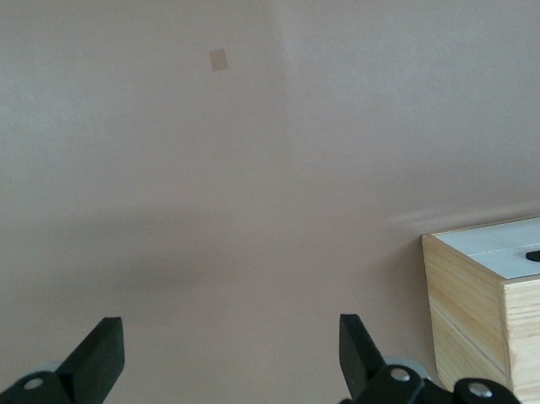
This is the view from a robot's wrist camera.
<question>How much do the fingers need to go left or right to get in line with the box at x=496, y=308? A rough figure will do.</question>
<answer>28 centimeters right.</answer>
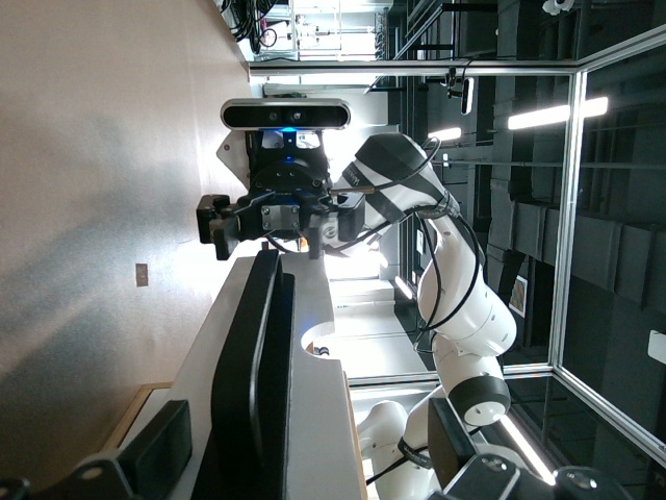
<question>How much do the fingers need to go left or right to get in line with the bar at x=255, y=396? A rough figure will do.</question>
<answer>2 centimeters left.</answer>
